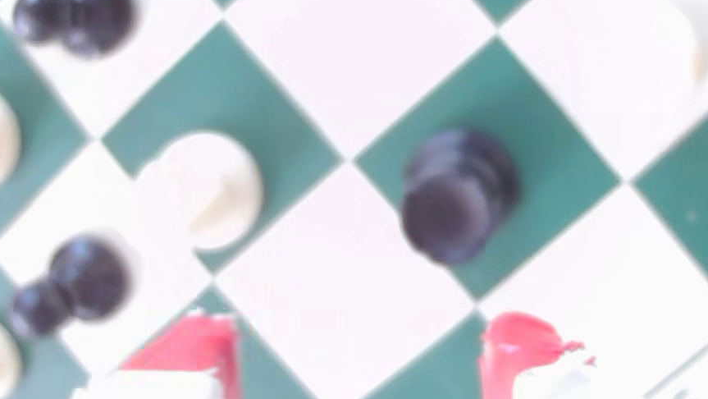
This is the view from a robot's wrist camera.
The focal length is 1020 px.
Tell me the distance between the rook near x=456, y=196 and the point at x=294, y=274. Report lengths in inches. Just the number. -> 2.0
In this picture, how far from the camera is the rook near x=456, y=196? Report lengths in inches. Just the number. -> 6.0
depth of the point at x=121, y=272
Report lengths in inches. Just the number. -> 7.8
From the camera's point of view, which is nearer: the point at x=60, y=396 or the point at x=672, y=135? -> point at x=672, y=135
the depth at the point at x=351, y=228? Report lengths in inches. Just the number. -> 7.5
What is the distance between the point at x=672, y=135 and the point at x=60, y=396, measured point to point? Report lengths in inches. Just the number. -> 5.4
